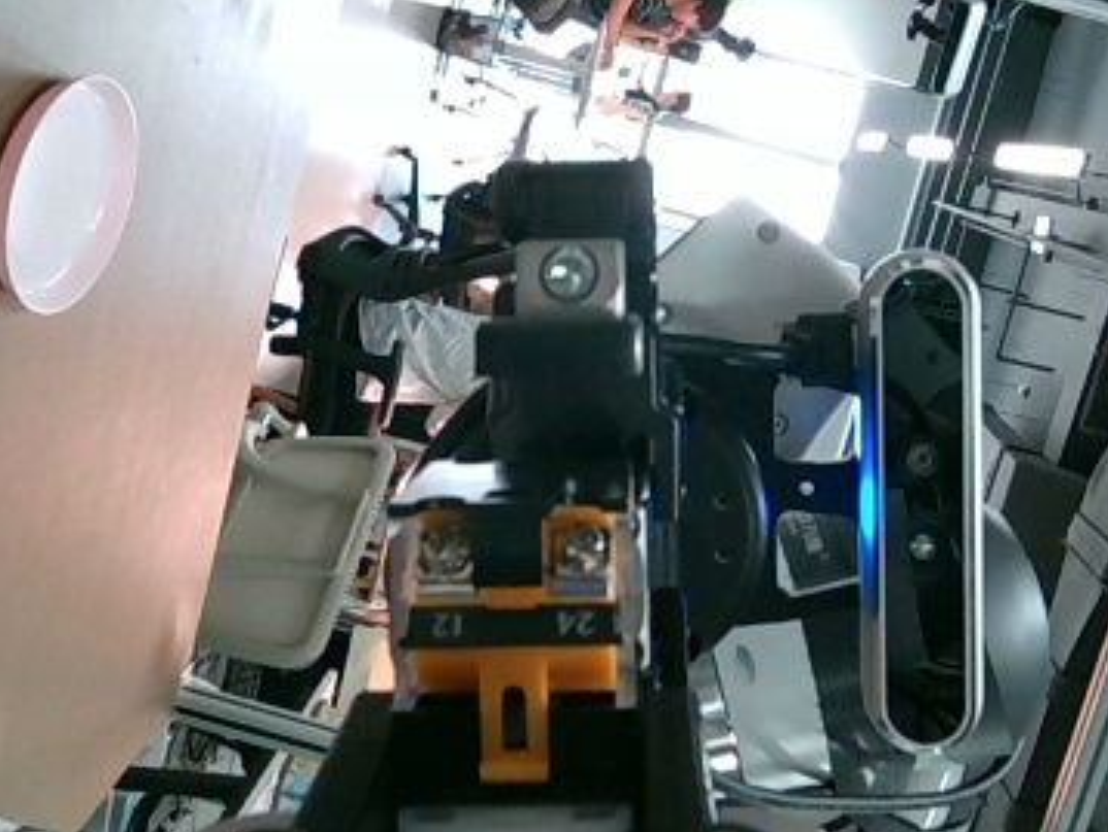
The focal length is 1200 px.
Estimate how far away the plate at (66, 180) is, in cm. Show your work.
Real size ≈ 18.0 cm
Opposite edges: (36, 309), (87, 80)
Size in pixels = sqrt((87 - 36)^2 + (309 - 80)^2) = 235 px
Depth = focal length * real size / size in pixels = 1200 * 18.0 / 235 = 91.9 cm
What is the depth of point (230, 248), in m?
1.379
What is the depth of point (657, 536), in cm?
17.4
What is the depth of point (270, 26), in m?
1.322
